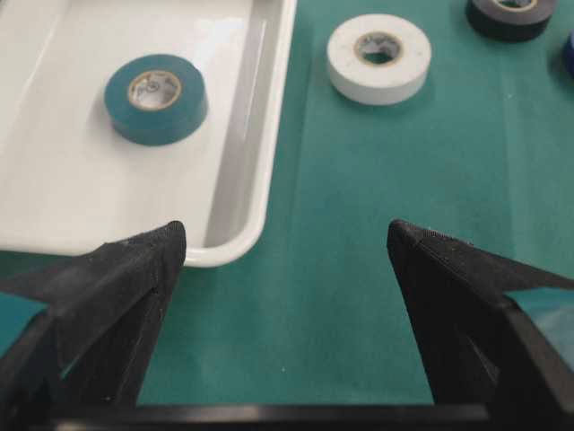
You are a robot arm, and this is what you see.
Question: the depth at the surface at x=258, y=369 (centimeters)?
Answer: 32.2 cm, roughly.

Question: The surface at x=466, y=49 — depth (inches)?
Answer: Close to 17.4 in.

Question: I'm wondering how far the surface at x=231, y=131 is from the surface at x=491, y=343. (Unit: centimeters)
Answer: 32.7 cm

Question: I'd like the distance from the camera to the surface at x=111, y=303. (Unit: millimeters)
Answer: Close to 111 mm.

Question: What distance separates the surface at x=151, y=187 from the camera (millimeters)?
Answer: Depth: 388 mm.

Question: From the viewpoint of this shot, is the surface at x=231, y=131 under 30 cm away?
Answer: no

